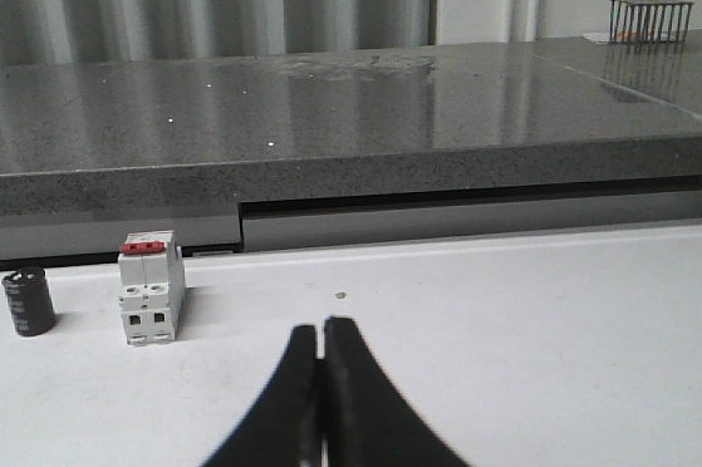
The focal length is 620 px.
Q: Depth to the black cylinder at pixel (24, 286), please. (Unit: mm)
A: About 467 millimeters.
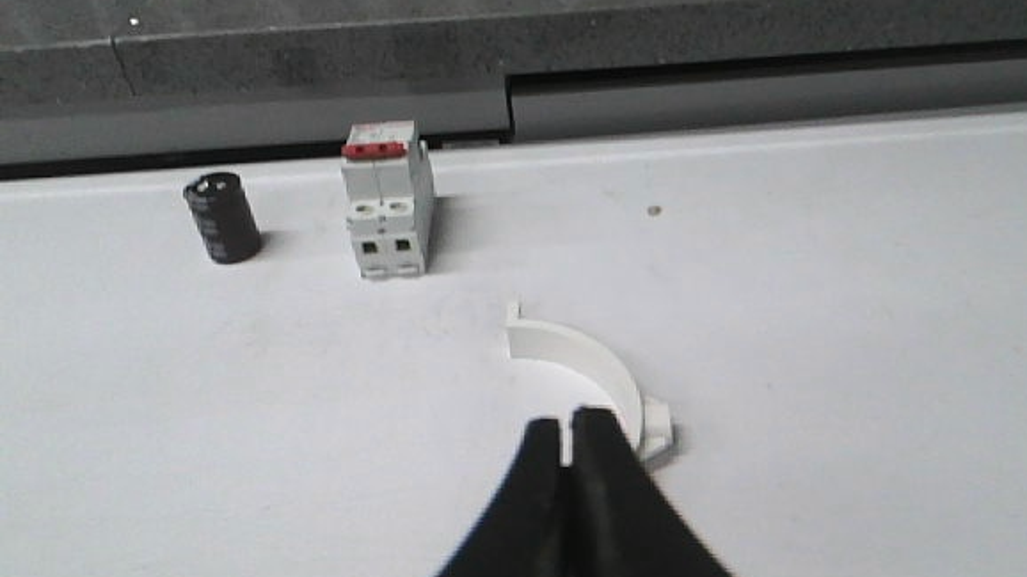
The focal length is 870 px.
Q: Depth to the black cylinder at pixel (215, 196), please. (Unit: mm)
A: About 474 millimeters.
